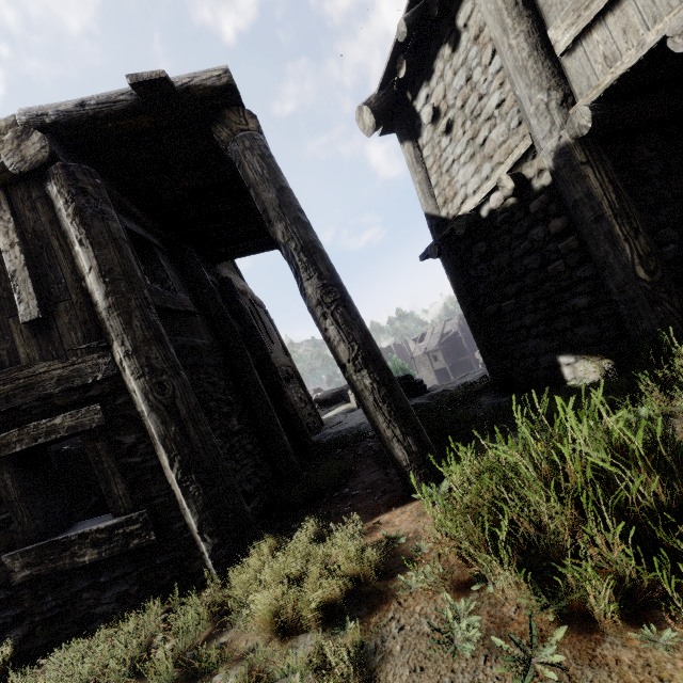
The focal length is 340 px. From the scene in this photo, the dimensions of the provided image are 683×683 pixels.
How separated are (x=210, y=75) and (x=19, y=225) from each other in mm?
2700

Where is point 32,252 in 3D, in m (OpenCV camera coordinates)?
(-3.38, -0.98, 3.74)

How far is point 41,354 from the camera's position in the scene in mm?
3568

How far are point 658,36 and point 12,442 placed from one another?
7099 mm

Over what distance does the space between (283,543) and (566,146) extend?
509 cm

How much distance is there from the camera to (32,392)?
349cm

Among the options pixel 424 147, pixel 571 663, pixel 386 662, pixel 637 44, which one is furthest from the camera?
pixel 424 147

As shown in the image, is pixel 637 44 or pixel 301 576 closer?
pixel 301 576

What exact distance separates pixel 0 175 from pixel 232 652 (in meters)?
5.14

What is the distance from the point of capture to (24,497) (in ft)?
11.1

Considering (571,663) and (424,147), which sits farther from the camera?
(424,147)

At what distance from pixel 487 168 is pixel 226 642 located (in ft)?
20.3

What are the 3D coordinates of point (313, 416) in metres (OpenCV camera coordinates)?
(-1.00, 2.67, 12.10)

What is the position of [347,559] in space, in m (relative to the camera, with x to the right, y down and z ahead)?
(0.04, 1.49, 2.32)

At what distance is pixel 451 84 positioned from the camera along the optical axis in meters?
5.35

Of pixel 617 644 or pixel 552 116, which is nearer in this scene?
pixel 617 644

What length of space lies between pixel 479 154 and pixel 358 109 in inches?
106

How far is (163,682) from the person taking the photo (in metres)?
2.13

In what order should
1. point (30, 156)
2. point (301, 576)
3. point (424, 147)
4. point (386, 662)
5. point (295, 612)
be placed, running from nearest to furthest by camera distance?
point (386, 662)
point (295, 612)
point (301, 576)
point (30, 156)
point (424, 147)

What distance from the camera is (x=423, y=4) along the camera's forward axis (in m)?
5.05

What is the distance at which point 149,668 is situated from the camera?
2.12 m

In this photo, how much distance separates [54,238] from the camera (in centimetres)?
374

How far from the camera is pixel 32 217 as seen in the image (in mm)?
3783
